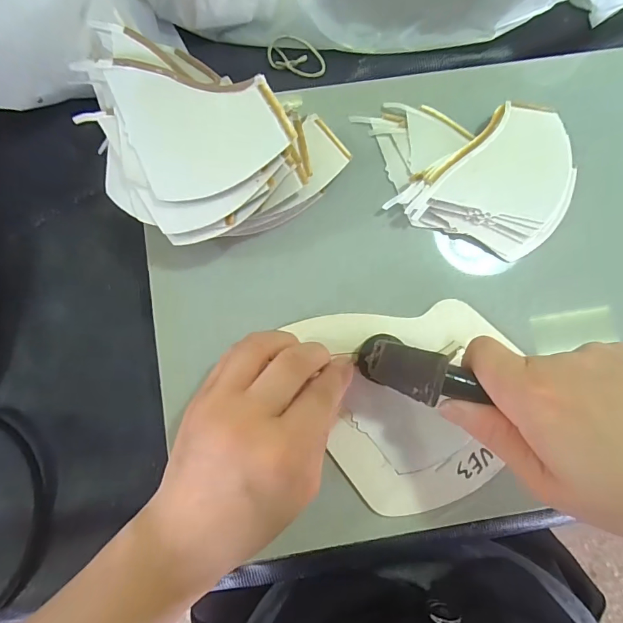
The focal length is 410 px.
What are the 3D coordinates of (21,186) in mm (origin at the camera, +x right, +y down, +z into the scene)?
(-199, -86, 280)

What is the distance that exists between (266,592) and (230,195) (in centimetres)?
31.8

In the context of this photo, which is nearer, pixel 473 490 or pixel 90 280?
pixel 473 490

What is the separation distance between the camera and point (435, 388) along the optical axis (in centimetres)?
15.7

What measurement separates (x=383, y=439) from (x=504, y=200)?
0.536ft

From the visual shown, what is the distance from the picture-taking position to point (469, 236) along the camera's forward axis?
0.849ft

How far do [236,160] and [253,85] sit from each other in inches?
1.51

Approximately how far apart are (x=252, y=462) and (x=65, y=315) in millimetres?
182

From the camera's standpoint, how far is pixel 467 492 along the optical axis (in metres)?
0.240

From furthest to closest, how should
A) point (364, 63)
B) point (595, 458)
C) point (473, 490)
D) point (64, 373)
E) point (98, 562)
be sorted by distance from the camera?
point (364, 63)
point (64, 373)
point (473, 490)
point (98, 562)
point (595, 458)

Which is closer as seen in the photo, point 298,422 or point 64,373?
point 298,422

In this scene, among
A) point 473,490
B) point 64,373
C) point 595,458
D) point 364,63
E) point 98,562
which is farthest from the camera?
point 364,63

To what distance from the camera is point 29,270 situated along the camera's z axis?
273mm

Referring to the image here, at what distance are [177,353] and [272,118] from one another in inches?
5.70

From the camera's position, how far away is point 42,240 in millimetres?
276

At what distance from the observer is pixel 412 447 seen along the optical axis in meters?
0.243

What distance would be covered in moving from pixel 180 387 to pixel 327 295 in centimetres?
10.6

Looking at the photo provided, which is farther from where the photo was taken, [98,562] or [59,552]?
[59,552]

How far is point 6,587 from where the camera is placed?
238 mm

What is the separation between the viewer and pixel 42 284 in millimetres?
274

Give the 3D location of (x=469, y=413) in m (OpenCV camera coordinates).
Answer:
(0.076, 0.049, 0.197)

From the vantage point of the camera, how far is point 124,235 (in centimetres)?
28.0

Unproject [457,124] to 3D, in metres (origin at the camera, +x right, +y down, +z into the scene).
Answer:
(0.096, -0.123, 0.267)
